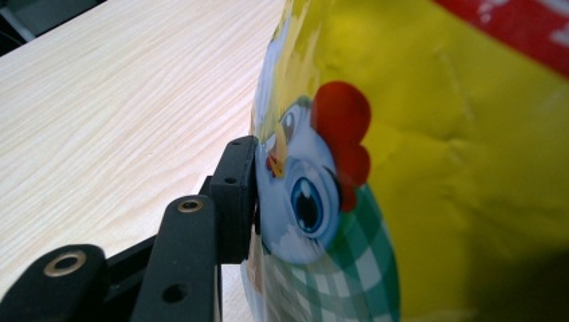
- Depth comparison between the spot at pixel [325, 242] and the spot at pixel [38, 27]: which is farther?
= spot at pixel [38, 27]
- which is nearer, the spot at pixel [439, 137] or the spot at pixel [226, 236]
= spot at pixel [439, 137]
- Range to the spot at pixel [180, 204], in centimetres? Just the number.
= 7.8
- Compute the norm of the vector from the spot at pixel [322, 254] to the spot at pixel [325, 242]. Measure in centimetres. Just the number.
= 0.3
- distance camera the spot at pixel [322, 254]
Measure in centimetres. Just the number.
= 6.8
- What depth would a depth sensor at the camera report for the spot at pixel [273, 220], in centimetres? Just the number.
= 8.5
